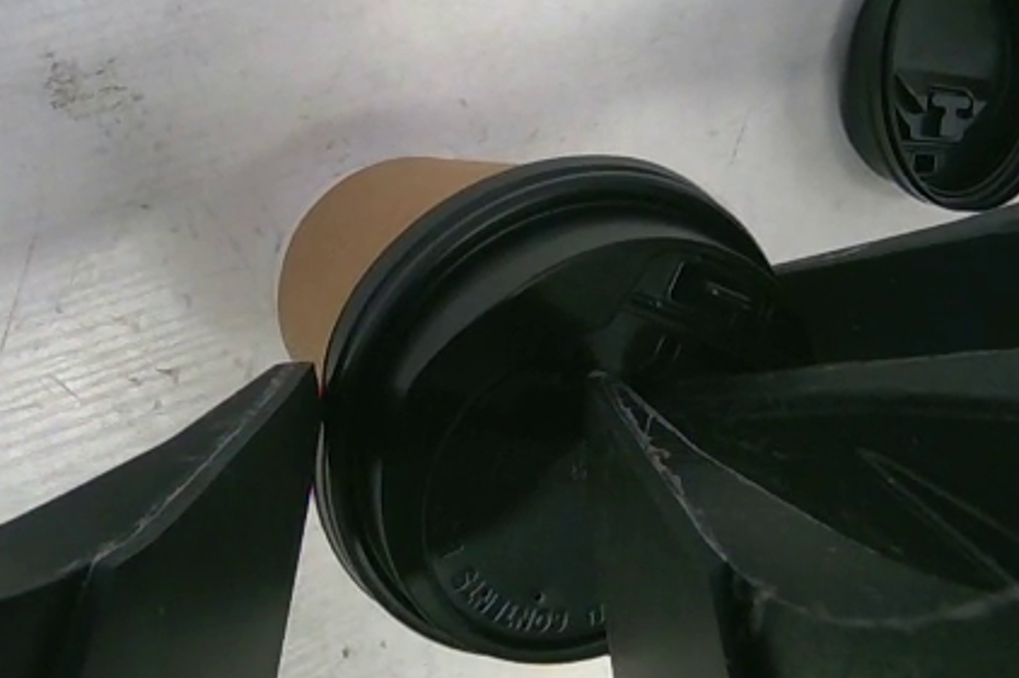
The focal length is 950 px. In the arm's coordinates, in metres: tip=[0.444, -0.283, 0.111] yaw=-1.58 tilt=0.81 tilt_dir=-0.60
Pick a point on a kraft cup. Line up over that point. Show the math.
Kraft cup: pixel (358, 218)
Where the gripper would land: (448, 392)
Gap right in the picture ≈ 0.007 m, ignoring height (the point only appears left of the landing spot because of the viewpoint)
Gap up in the picture ≈ 0.019 m
Picture right, in the arm's axes = (cos(yaw), sin(yaw)) = (cos(-1.58), sin(-1.58)) = (-0.009, -1.000)
Picture up, in the arm's axes = (-sin(yaw), cos(yaw)) = (1.000, -0.009)
Move = gap right * picture right + gap up * picture up = 0.007 * (-0.009, -1.000) + 0.019 * (1.000, -0.009) = (0.019, -0.007) m
New position = tip + move = (0.444, -0.283) + (0.019, -0.007) = (0.463, -0.290) m
Length of the move = sqrt(0.019^2 + (-0.007)^2) = 0.02025 m
Lined up already (within 0.02 m)? 0.02025 >= 0.02, so no
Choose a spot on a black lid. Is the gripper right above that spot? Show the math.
Black lid: pixel (959, 44)
Where the gripper would land: (448, 392)
Gap right in the picture ≈ 0.231 m
Gap up in the picture ≈ 0.054 m
Picture right, in the arm's axes = (cos(yaw), sin(yaw)) = (cos(-1.58), sin(-1.58)) = (-0.009, -1.000)
Picture up, in the arm's axes = (-sin(yaw), cos(yaw)) = (1.000, -0.009)
Move = gap right * picture right + gap up * picture up = 0.231 * (-0.009, -1.000) + 0.054 * (1.000, -0.009) = (0.052, -0.231) m
New position = tip + move = (0.444, -0.283) + (0.052, -0.231) = (0.496, -0.514) m
Length of the move = sqrt(0.052^2 + (-0.231)^2) = 0.237 m
Lined up (within 0.02 m)? 0.237 >= 0.02, so no
